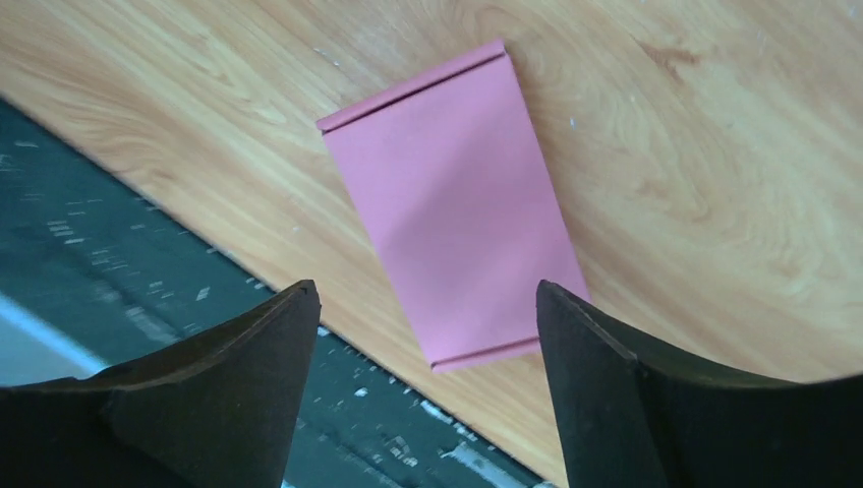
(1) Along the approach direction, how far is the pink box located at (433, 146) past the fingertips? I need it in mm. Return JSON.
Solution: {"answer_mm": 59}
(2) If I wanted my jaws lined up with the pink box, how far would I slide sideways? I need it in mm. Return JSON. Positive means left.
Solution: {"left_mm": -8}
